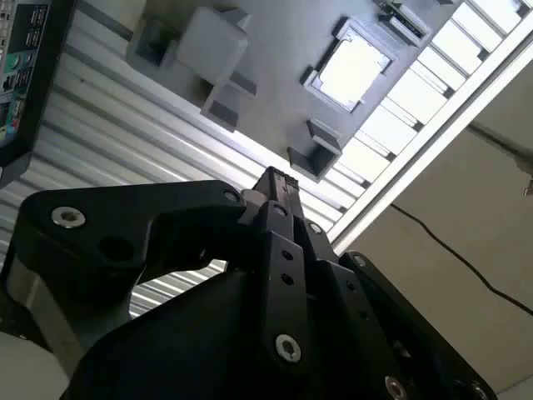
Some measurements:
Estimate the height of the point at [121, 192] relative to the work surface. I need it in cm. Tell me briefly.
Relative to the work surface, the height of the point at [121, 192] is 24 centimeters.
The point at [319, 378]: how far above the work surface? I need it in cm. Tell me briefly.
The point at [319, 378] is 27 centimeters above the work surface.
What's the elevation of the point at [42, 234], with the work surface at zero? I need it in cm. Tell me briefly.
Relative to the work surface, the height of the point at [42, 234] is 26 centimeters.
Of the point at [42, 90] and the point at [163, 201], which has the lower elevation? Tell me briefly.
Of the point at [42, 90] and the point at [163, 201], the point at [42, 90] is lower.
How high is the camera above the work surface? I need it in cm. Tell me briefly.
The camera is 31 centimeters above the work surface.
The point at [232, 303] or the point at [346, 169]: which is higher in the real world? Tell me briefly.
The one that's higher is the point at [232, 303].
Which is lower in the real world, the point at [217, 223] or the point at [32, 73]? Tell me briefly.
The one that's lower is the point at [32, 73].
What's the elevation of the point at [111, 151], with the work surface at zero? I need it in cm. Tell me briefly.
Measured up from the work surface, the point at [111, 151] is at 0 centimeters.
